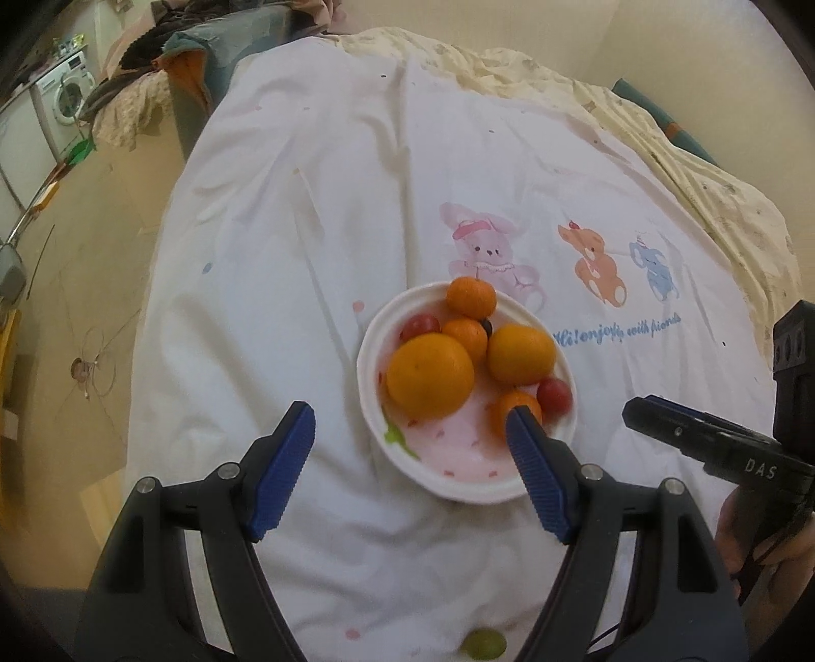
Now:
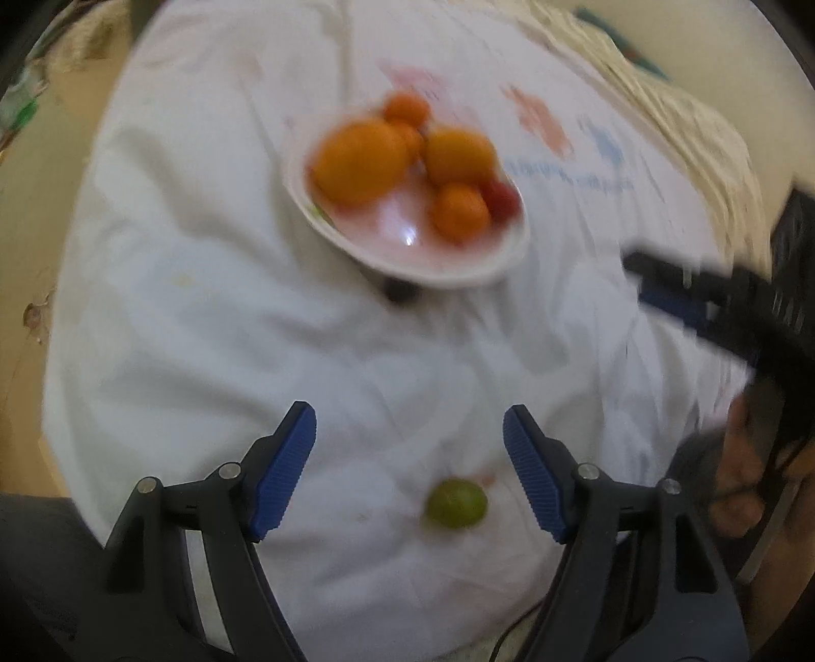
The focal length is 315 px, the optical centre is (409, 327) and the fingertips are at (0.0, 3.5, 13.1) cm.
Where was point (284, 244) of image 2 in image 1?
[362, 463]
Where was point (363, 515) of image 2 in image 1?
[415, 651]
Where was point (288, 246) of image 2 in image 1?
[366, 463]
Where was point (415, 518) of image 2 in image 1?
[452, 652]
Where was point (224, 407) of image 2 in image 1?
[313, 587]
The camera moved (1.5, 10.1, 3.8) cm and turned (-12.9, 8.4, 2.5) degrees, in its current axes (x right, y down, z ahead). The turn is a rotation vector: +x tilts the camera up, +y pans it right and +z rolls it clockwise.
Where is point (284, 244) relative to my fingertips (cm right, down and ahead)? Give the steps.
In image 1: (362, 463)
Lens distortion: too large to triangulate
Depth: about 18.0 cm
Right of the camera: about -7.8 cm
Down from the camera: about -5.1 cm
Offset = (right, down, depth) - fingertips = (-7.8, -5.1, 18.0) - (0.0, 3.5, 13.1) = (-7.8, -8.6, 4.9) cm
Between the fingers? no
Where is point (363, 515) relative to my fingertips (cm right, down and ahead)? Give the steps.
In image 1: (415, 651)
Lens distortion: too large to triangulate
Depth: about 14.8 cm
Right of the camera: about -2.5 cm
Down from the camera: about 10.2 cm
Offset = (right, down, depth) - fingertips = (-2.5, 10.2, 14.8) - (0.0, 3.5, 13.1) = (-2.5, 6.7, 1.7) cm
Between the fingers? no
